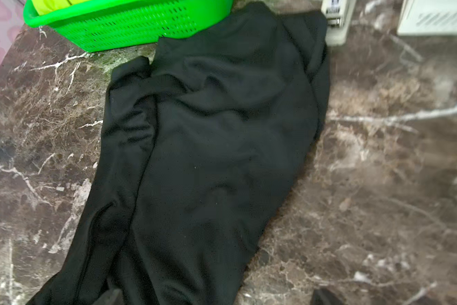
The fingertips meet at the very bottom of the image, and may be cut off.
To be in line with the basket at (171, 8), the fingertips should slide 5.8 cm left.
Projected onto the approach axis, the distance from the fingertips to the basket at (171, 8) comes to 29.4 cm.
In this camera frame, the fingers aim at the basket at (171, 8) once they move up.
